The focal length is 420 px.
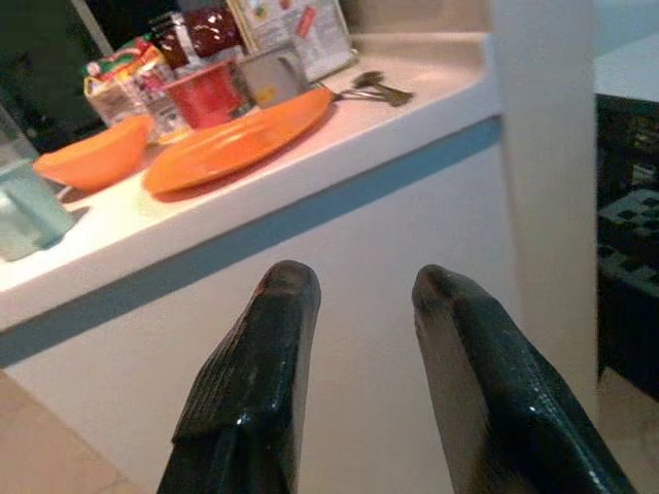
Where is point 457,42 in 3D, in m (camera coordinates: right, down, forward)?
(0.115, -0.192, 0.387)

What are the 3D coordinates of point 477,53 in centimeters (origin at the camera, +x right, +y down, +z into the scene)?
(12.5, -17.0, 36.2)

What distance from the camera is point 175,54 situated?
0.700 metres

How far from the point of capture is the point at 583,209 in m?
0.466

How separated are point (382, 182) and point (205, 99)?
1.201ft

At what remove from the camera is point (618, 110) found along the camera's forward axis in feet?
1.402

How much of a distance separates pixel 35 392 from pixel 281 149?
365 millimetres

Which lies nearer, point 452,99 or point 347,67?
point 452,99

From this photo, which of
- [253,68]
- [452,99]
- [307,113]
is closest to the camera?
[452,99]

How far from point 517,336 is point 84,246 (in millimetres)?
407

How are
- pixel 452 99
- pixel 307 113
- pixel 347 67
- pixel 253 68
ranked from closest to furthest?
pixel 452 99
pixel 307 113
pixel 253 68
pixel 347 67

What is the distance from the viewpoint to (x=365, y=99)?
1.482 ft

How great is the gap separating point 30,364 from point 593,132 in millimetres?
616

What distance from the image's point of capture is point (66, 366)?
431 millimetres

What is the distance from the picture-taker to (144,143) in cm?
60.0

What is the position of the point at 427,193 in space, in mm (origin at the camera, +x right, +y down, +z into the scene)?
(95, -54, 424)

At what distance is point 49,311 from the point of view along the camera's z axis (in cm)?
39.5

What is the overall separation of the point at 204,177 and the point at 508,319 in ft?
1.144

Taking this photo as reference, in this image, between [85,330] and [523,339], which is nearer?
[523,339]

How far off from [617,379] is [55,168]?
112.6 cm

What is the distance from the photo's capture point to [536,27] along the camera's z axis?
351mm

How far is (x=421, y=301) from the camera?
9.7 centimetres

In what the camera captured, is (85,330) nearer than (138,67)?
Yes
